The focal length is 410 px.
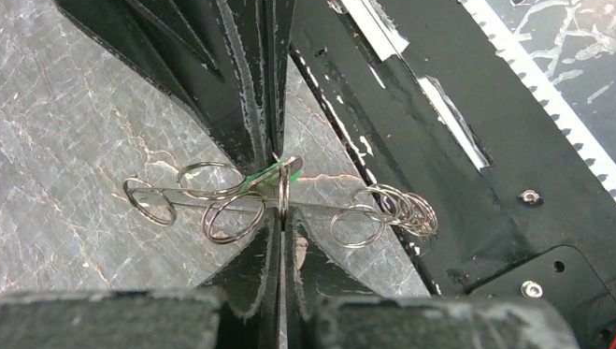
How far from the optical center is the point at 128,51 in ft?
0.373

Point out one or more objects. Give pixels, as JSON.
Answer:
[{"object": "keyring", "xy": [207, 223]}]

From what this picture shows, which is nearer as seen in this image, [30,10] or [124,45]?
[124,45]

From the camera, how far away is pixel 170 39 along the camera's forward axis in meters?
0.113

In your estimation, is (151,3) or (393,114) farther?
(393,114)

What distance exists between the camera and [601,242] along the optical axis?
236 mm

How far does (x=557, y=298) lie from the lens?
23.2cm

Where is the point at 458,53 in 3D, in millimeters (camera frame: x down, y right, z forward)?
(-80, 100, 271)

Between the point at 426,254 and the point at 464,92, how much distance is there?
0.351ft

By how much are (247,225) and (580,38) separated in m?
0.246

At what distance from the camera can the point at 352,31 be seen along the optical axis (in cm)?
29.0

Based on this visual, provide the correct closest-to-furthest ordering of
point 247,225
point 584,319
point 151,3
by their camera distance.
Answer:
1. point 151,3
2. point 584,319
3. point 247,225

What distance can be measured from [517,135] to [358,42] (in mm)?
121

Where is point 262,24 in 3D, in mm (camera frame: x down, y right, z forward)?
(-37, -11, 98)

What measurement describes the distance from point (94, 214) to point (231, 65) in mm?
255

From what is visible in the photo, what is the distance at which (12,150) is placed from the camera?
330 mm

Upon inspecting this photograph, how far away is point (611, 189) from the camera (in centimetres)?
24.0

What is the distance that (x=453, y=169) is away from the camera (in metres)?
0.259
